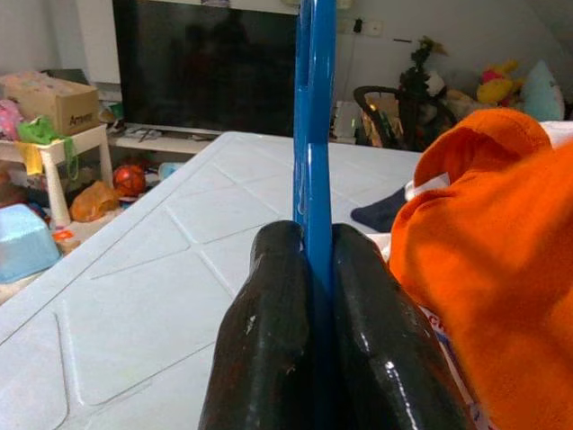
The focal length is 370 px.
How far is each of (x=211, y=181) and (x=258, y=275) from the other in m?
0.430

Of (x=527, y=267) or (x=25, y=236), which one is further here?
(x=25, y=236)

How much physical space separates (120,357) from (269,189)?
0.299m

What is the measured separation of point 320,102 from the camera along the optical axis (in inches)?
3.77

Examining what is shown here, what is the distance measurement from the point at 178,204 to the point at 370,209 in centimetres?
22.6

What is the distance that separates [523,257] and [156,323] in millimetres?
213

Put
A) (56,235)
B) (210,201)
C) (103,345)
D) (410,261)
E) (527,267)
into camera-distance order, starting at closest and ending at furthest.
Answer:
(527,267), (410,261), (103,345), (210,201), (56,235)

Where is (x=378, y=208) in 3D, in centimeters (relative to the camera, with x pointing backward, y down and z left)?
(-45.0, -0.8, -11.3)

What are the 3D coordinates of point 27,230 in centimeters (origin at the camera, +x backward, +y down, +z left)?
(-128.2, 5.5, 90.7)

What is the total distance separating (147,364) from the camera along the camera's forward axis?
21.2 centimetres

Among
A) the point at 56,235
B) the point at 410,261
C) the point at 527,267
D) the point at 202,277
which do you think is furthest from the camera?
the point at 56,235

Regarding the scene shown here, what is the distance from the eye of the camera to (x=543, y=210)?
0.137 m

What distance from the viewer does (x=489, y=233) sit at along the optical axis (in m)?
0.153

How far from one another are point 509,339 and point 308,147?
10.9 cm

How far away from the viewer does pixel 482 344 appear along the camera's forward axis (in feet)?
0.469

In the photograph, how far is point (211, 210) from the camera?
407 mm

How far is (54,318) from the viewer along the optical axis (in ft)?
0.782

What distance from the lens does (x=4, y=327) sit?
227 mm

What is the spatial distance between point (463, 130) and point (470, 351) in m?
0.147

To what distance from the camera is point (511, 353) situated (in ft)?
0.446

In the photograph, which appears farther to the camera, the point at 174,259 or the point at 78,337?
the point at 174,259

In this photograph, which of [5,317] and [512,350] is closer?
[512,350]

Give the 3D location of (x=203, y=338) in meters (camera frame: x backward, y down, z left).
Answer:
(-0.235, 0.079, 0.053)
